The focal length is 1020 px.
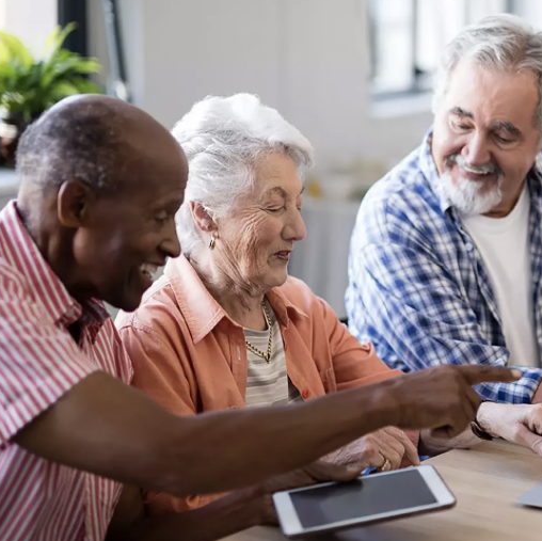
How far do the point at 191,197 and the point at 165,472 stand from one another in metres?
0.71

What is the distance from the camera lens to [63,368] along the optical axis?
1028mm

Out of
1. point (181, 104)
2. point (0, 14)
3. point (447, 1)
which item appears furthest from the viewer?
point (447, 1)

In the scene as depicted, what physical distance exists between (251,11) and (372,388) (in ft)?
11.0

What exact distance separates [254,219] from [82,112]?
0.54 m

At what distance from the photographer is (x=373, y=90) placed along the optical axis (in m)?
6.10

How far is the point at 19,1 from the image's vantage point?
130 inches

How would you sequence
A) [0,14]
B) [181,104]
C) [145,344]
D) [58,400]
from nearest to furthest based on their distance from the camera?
[58,400]
[145,344]
[0,14]
[181,104]

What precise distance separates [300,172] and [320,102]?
3271 mm

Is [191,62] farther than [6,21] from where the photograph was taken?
Yes

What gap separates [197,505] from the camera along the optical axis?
143cm

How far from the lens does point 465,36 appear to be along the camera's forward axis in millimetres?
2032

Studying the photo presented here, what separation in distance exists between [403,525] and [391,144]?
15.2ft

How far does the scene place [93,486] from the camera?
126cm

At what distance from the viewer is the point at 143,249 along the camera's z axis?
3.77 feet

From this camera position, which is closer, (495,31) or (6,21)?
(495,31)

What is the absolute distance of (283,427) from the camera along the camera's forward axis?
1.07 metres

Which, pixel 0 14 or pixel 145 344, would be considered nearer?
pixel 145 344

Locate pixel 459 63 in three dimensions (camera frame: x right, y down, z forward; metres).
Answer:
(0.38, -0.41, 2.02)

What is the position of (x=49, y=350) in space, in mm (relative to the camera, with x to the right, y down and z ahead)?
(-223, 80, 1037)

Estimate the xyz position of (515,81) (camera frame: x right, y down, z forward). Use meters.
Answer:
(0.48, -0.37, 1.98)

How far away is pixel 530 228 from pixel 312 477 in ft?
3.23

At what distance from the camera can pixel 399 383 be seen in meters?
1.15
